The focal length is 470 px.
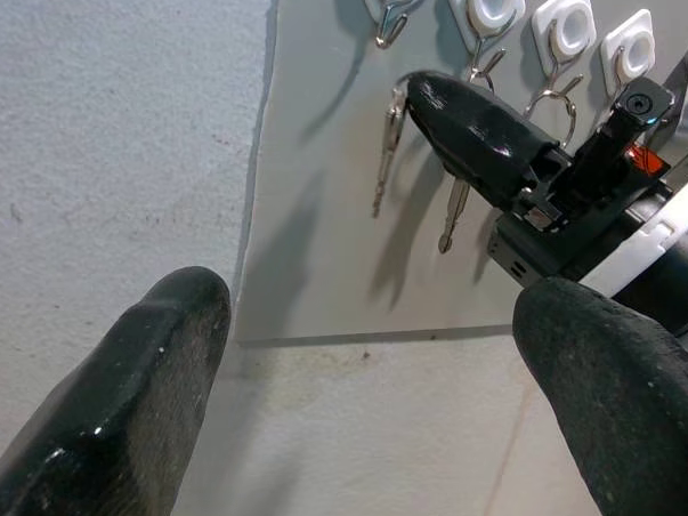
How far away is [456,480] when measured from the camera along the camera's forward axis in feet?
1.325

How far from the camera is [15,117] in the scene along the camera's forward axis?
0.181 metres

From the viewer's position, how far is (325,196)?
9.72 inches

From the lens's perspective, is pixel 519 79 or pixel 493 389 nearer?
pixel 519 79

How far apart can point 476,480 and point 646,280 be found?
1.123ft

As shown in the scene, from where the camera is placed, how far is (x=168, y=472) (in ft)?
0.232

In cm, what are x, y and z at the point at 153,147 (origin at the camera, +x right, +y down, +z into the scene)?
(-8.5, -4.9, 20.6)

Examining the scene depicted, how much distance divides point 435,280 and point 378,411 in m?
0.106

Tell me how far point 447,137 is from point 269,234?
106 millimetres

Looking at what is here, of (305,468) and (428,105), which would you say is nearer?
(428,105)

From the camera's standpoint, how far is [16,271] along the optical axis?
0.203 m

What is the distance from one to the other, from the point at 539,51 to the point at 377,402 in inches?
9.64

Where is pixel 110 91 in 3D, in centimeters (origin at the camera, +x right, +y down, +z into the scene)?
(-9.7, -6.9, 19.1)

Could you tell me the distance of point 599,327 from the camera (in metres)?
0.076

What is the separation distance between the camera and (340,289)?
0.901ft

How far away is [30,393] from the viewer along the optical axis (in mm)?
226

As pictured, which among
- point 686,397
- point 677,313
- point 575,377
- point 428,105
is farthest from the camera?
point 428,105
